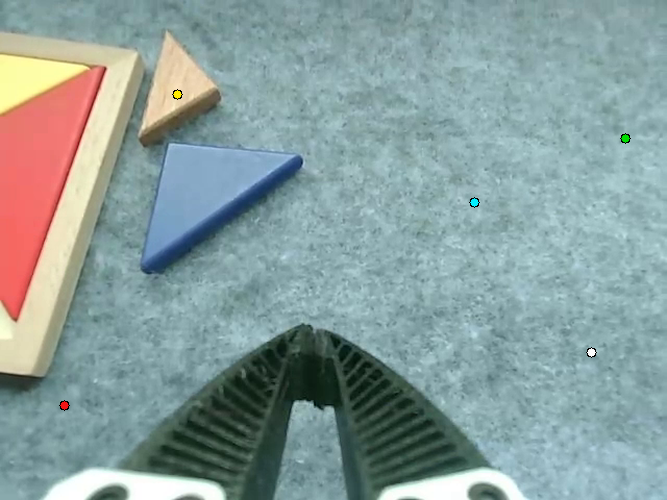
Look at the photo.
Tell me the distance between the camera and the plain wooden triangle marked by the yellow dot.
roughly 17.2 cm
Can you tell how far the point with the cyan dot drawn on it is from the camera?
roughly 17.2 cm
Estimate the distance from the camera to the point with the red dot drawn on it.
roughly 14.3 cm
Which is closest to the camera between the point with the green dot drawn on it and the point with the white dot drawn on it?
the point with the white dot drawn on it
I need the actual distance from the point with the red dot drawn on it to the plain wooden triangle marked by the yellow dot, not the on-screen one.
roughly 11.1 cm
